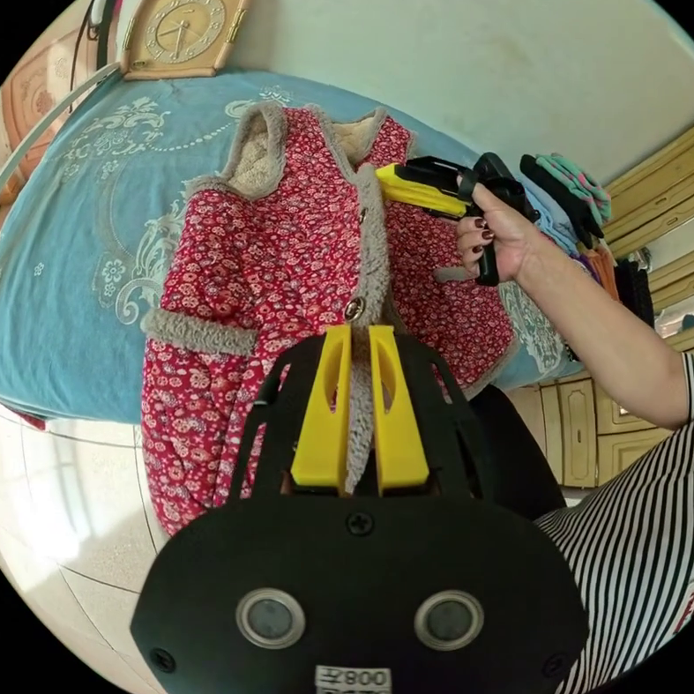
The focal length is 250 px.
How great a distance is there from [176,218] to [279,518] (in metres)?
0.491

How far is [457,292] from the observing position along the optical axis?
1.600ft

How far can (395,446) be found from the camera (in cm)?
7.1

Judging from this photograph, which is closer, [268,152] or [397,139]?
[268,152]

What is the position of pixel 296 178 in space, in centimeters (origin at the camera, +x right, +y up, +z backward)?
(-9.7, 31.1, -39.1)

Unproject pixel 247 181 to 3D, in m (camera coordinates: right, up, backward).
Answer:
(-0.183, 0.295, -0.364)

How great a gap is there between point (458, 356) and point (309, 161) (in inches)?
18.91

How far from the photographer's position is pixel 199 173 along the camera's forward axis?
1.230ft

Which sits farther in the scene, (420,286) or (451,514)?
(420,286)

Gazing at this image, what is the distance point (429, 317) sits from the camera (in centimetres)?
44.5

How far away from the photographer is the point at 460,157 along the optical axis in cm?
79.5

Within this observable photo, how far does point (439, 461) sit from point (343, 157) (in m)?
0.529

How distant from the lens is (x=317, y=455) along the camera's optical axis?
0.070 m

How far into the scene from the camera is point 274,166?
0.379 m

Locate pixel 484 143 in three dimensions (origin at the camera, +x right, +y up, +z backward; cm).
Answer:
(68.1, 101.5, -85.4)

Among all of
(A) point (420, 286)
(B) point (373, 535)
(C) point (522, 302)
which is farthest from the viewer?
(C) point (522, 302)

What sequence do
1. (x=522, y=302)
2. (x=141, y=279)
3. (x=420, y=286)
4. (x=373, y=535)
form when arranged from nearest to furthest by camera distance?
(x=373, y=535) < (x=141, y=279) < (x=420, y=286) < (x=522, y=302)

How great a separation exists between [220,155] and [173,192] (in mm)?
142

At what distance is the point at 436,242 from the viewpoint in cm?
51.4

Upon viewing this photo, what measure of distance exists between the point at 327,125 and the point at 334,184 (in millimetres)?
156

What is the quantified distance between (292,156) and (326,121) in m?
0.115

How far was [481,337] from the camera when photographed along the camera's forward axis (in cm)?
47.1

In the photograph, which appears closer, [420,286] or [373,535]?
[373,535]
